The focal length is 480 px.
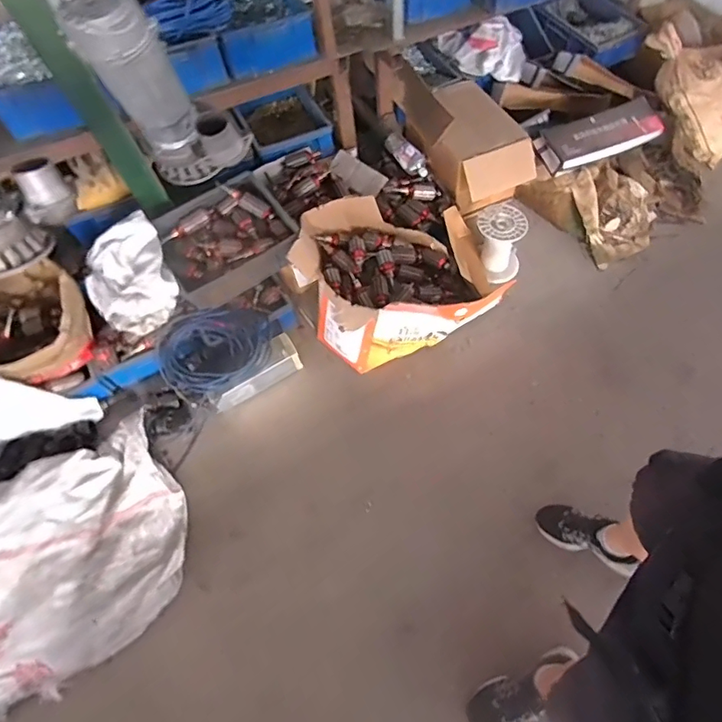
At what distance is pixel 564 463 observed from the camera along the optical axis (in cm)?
138.8

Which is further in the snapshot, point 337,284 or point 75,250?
point 75,250

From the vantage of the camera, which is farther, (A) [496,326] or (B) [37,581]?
(A) [496,326]

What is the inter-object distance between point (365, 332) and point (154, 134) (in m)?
0.79

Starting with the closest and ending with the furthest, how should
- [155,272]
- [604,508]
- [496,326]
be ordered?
[604,508], [155,272], [496,326]

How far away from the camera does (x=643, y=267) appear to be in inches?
72.34

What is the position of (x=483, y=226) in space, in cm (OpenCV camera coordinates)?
(44.5, -48.3, 162.3)

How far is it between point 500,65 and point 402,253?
982 millimetres

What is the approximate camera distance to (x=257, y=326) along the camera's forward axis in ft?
5.18

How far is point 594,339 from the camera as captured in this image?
1815 millimetres

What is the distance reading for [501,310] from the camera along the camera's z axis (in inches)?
67.76

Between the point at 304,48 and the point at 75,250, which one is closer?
the point at 304,48

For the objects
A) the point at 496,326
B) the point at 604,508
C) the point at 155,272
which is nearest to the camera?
the point at 604,508

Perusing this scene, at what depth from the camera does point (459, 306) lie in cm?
148.5

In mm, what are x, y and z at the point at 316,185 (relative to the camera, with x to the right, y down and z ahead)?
(-153, -639, 1701)

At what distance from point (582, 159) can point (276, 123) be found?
132.9cm

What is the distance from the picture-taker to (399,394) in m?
1.59

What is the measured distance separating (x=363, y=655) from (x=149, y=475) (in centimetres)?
76.8

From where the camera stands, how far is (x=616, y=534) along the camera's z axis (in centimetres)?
118.3

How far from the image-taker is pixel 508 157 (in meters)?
1.82

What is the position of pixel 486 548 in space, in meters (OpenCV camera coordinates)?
(0.362, 0.521, 1.365)

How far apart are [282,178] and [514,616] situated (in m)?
1.61

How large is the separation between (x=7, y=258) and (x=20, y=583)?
2.645 feet
